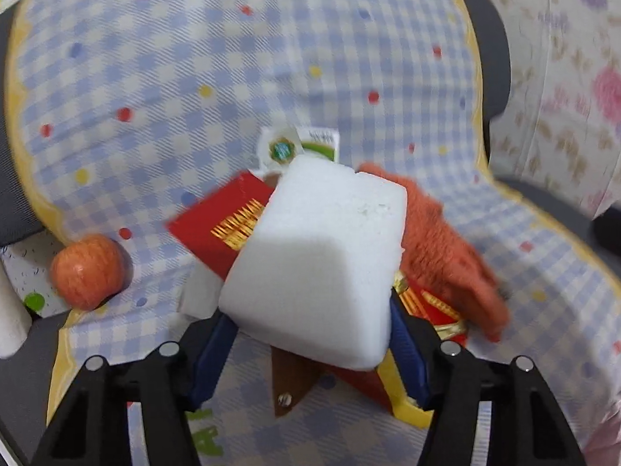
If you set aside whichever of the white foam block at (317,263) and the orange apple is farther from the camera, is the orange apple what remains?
no
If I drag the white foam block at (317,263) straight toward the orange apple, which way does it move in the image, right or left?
left
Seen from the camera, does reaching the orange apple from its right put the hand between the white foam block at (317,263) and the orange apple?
yes
